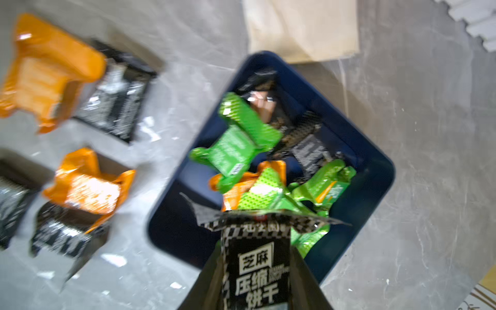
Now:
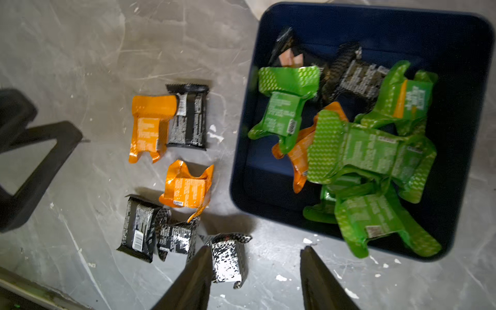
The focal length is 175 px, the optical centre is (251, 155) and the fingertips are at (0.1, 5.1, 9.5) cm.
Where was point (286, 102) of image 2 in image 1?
[240, 144]
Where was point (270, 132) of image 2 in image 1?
[213, 164]
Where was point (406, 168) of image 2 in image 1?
[305, 234]
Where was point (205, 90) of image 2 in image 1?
[153, 72]
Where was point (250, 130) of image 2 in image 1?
[194, 148]
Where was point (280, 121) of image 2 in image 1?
[228, 159]
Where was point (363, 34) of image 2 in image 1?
[327, 115]
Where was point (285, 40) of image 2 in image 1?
[266, 79]
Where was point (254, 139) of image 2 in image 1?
[194, 159]
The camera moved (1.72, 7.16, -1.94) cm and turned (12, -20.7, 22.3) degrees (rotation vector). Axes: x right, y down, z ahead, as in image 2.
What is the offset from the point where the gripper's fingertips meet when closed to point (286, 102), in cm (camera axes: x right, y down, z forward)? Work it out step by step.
Same point in image 1: (240, 144)
Lens distortion: small
With the camera's turn undone = (240, 144) rotated by (-12, 20.7, -22.3) degrees = (307, 173)
Parallax in y = 173 − 102 = 71 px
Pixels from centre = 173 − 155 = 18 px
Depth = (focal length × move down − pixels from centre × move ahead) ÷ parallax = (175 × 7.16 − 18 × (-1.94)) ÷ 71 = (1253 − (-34.92)) ÷ 71 = 1287.92 ÷ 71 = 18.1 cm
Right of the camera ≈ 3.5 cm
Down from the camera ≈ -5.1 cm
Offset = (right, down, depth) − fingertips = (3.5, -5.1, 18.1) − (0.1, 5.1, 9.5) = (3.4, -10.2, 8.6) cm
Between the fingers? no
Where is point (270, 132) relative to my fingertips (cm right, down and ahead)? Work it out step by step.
Same point in image 1: (213, 164)
Lens distortion: small
With the camera's turn undone = (213, 164) rotated by (-12, 20.7, -22.3) degrees = (289, 203)
Parallax in y = 203 − 132 = 71 px
Pixels from centre = 203 − 155 = 48 px
Depth = (focal length × move down − pixels from centre × move ahead) ÷ parallax = (175 × 7.16 − 48 × (-1.94)) ÷ 71 = (1253 − (-93.12)) ÷ 71 = 1346.12 ÷ 71 = 19.0 cm
Right of the camera = (x − centre x) × depth ÷ focal length = (270 − 251) × 19.0 ÷ 175 = 2.1 cm
Down from the camera = (y − centre y) × depth ÷ focal length = (132 − 155) × 19.0 ÷ 175 = -2.5 cm
Offset = (right, down, depth) − fingertips = (2.1, -2.5, 19.0) − (0.1, 5.1, 9.5) = (2.0, -7.6, 9.5) cm
Between the fingers? no
